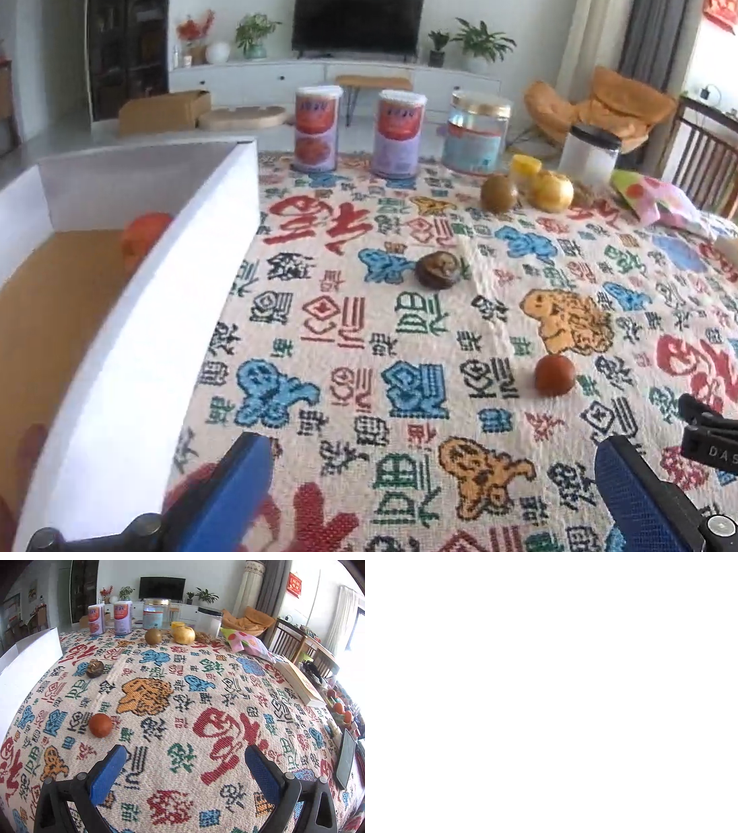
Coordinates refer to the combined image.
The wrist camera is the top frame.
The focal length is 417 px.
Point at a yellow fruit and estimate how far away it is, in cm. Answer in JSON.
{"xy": [552, 190], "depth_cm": 52.7}
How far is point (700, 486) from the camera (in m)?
0.248
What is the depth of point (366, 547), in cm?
19.9
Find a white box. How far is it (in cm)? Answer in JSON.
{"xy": [120, 340], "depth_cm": 15.7}
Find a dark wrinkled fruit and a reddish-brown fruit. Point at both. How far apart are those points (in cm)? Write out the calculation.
Dark wrinkled fruit: pixel (441, 269), depth ≈ 36.5 cm
Reddish-brown fruit: pixel (554, 375), depth ≈ 28.8 cm
Difference across the image ≈ 11.6 cm
Depth difference = 36.5 - 28.8 = 7.7 cm
Distance = √(difference across the image² + depth difference²) = √(11.6² + 7.7²) = 13.9 cm
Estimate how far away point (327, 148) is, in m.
0.524
